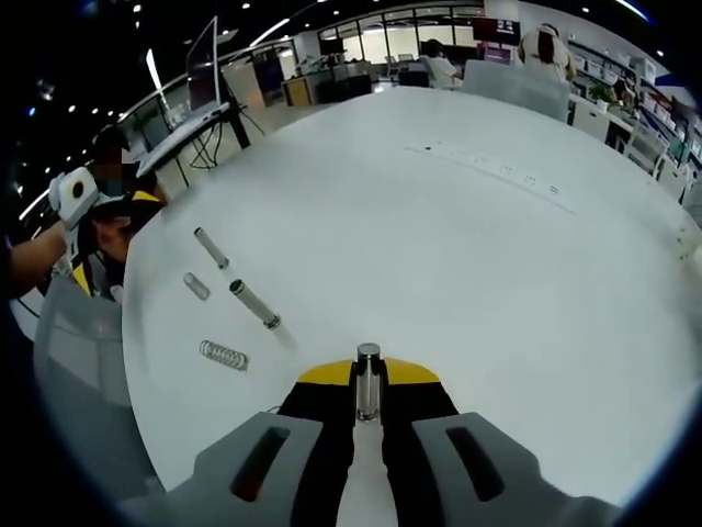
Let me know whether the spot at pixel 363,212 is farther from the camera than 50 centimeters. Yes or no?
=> No.
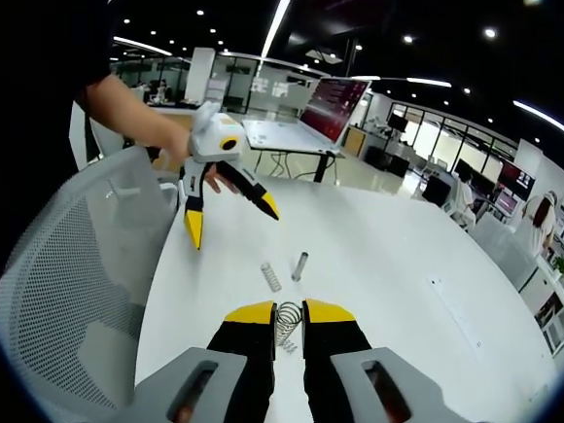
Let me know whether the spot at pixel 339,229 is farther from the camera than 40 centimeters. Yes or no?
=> Yes.
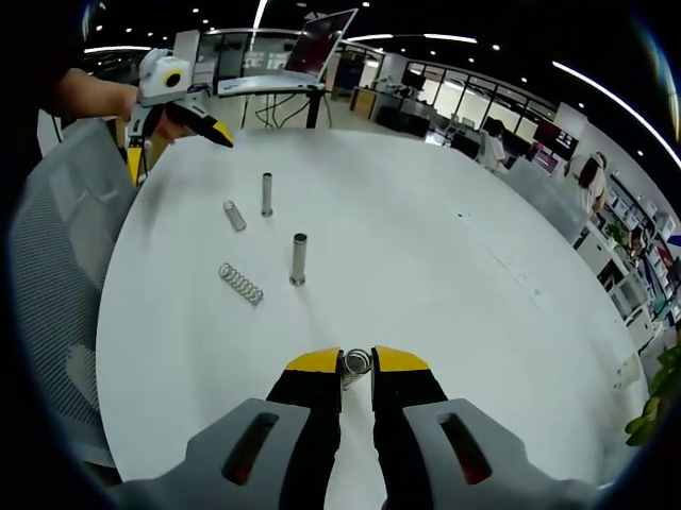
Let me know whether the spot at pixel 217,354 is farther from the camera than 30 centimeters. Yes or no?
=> No.
